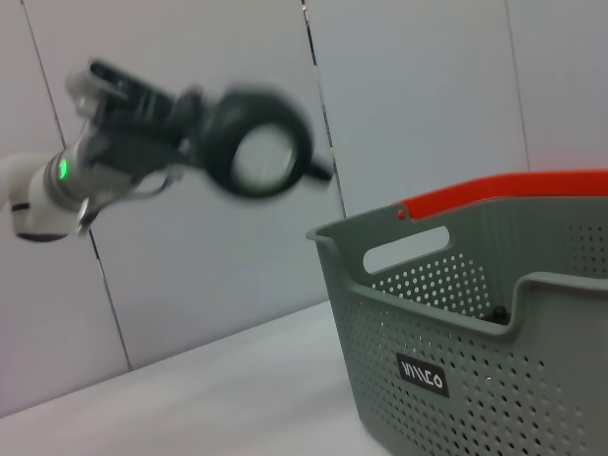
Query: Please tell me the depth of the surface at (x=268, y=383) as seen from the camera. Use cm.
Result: It's roughly 71.9 centimetres from the lens.
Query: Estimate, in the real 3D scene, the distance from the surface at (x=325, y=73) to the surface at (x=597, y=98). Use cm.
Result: Looks like 46.8 centimetres.
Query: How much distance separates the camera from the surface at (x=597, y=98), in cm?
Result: About 56.5 centimetres from the camera.
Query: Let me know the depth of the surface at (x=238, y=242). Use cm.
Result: About 92.3 centimetres.
